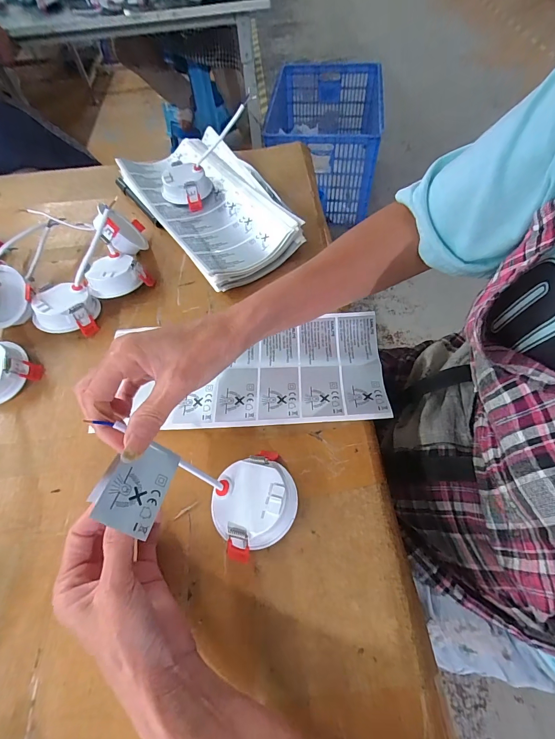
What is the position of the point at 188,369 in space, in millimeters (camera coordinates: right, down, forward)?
(-61, 0, 239)

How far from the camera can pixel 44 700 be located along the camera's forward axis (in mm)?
245

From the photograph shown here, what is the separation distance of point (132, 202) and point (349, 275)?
0.413 metres

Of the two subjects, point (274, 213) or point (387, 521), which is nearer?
point (387, 521)

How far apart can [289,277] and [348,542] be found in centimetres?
22.2

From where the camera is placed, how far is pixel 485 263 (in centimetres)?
30.3

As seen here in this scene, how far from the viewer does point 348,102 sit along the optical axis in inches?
75.20

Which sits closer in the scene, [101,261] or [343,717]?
[343,717]

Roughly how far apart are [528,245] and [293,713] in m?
0.344

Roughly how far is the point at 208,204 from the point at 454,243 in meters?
0.345

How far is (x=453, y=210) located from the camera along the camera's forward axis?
283 millimetres

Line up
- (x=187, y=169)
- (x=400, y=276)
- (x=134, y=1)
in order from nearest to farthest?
(x=400, y=276)
(x=187, y=169)
(x=134, y=1)

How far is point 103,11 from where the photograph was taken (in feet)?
3.571

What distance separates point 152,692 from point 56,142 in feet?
5.310

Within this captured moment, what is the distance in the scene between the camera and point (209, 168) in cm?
53.1

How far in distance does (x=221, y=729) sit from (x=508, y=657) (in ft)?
0.915

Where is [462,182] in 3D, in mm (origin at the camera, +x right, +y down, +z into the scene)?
(142, -143, 268)

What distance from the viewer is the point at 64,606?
0.217 metres

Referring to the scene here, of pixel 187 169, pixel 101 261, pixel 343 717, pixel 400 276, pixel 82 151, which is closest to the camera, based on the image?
pixel 343 717

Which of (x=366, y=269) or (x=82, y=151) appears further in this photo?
(x=82, y=151)

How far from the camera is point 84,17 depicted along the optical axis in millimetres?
1055

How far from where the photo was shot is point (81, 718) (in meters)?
0.239

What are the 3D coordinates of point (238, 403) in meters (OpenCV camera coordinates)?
(-0.038, 0.034, 0.348)
